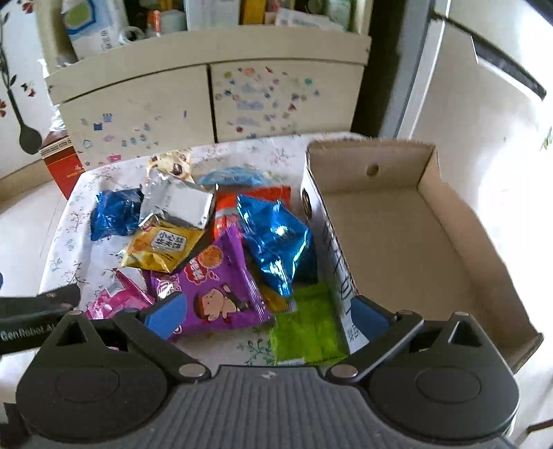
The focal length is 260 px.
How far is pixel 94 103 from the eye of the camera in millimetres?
300

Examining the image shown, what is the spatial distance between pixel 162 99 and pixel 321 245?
0.33 metres

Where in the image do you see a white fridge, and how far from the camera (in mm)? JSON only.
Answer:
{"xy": [467, 104], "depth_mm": 326}

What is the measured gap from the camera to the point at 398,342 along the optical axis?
6.5cm

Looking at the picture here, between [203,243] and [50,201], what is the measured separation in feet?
3.04

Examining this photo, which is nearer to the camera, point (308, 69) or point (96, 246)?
point (96, 246)

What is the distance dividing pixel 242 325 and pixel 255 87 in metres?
0.35

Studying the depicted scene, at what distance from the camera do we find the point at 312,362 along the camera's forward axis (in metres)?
0.20

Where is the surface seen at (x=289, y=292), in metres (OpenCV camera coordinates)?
(0.015, 0.041, 0.188)

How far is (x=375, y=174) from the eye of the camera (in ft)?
1.02

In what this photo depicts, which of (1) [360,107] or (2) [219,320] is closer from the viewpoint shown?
(2) [219,320]

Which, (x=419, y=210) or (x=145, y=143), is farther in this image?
(x=145, y=143)

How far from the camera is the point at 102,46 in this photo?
0.813ft

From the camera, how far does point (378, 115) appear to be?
47.5 cm

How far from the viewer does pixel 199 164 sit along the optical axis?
391 mm

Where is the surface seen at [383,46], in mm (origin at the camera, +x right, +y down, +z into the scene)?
(229, -380, 372)

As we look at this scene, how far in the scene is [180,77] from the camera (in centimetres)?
31.9

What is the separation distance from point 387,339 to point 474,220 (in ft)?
0.91

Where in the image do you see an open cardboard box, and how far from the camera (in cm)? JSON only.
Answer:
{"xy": [397, 242], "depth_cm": 28.3}
